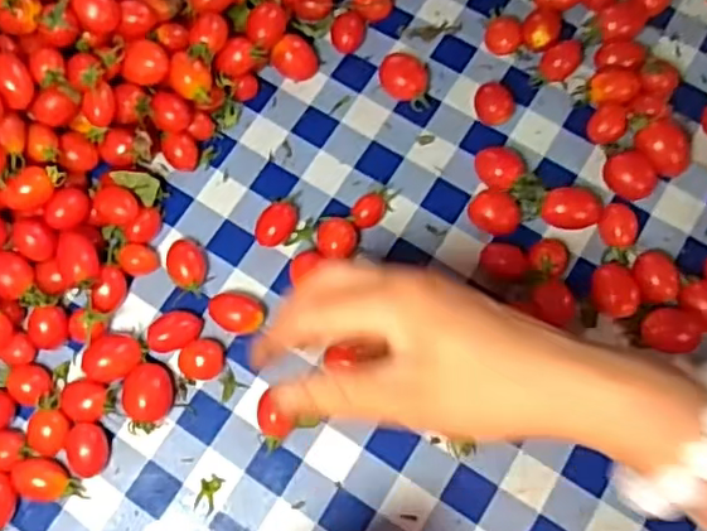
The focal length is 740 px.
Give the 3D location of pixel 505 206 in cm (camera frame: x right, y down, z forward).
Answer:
(9.0, -3.6, 47.4)

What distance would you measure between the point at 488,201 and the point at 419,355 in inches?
7.74

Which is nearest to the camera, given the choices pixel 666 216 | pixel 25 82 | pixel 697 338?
pixel 25 82

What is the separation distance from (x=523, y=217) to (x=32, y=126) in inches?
12.11

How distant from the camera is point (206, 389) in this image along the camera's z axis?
43.5cm

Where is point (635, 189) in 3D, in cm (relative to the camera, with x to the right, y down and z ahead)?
(16.8, -4.6, 48.5)

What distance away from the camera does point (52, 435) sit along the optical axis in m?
0.404

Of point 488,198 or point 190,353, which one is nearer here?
point 190,353

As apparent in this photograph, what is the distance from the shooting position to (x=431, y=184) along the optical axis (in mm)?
491

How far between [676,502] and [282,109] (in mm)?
331

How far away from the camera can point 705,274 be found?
483 mm

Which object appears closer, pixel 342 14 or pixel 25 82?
pixel 25 82

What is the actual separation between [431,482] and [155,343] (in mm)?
177

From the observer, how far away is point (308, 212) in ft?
1.560

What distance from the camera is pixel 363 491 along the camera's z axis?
425 millimetres

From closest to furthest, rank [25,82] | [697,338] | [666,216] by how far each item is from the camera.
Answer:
[25,82] → [697,338] → [666,216]

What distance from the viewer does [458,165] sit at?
19.53 inches

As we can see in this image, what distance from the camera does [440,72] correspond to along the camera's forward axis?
519 mm

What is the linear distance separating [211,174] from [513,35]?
0.723 ft

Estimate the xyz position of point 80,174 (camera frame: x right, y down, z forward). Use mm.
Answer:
(-174, -58, 451)

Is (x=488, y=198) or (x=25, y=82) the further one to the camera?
(x=488, y=198)

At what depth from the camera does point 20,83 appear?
40.0cm

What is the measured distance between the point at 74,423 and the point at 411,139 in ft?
0.912
